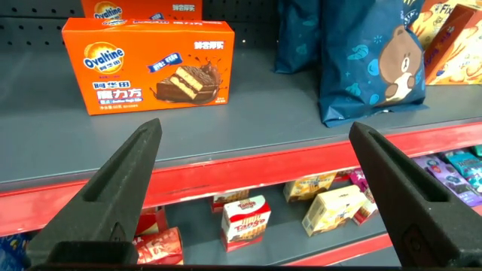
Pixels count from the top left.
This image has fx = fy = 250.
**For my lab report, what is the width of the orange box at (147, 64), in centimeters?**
10.6

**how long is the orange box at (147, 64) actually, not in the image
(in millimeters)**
175

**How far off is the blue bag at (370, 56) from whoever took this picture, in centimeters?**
31.1

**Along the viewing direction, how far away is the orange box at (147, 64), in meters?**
0.282

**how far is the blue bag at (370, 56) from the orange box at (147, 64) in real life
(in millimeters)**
273

